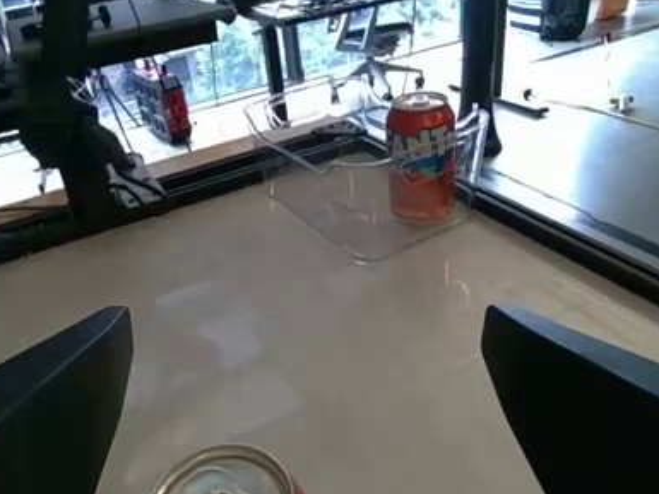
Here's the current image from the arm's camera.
Tell me the distance from the viewpoint to the spot at pixel [206, 380].
1.4 feet.

So which is further, the spot at pixel [233, 197] or the spot at pixel [553, 197]?
The spot at pixel [553, 197].

Looking at this photo, what's the depth of the spot at pixel [288, 64]?
11.1 feet.

I need to know which of the spot at pixel [377, 21] and the spot at pixel [427, 149] is farther from the camera.
The spot at pixel [377, 21].

From where this photo was taken, how far away is the spot at pixel [540, 168]?
8.9 feet.

